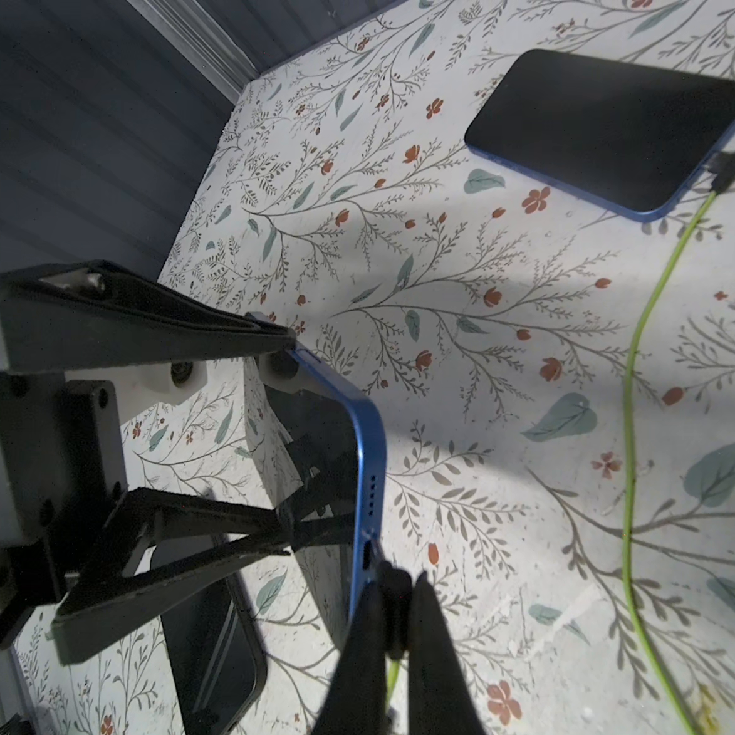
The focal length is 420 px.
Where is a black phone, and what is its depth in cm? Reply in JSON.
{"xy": [607, 129], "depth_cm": 22.9}
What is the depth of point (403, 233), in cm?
30.6
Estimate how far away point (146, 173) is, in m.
0.590
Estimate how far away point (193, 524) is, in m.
0.167
